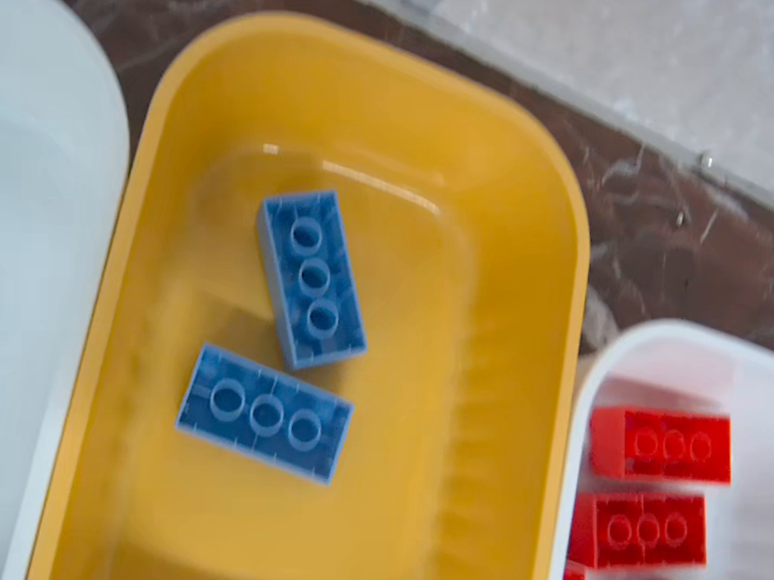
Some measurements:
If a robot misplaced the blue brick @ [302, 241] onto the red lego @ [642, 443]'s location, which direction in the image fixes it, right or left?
Left.
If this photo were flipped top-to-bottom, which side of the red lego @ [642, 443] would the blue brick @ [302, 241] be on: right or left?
Left.
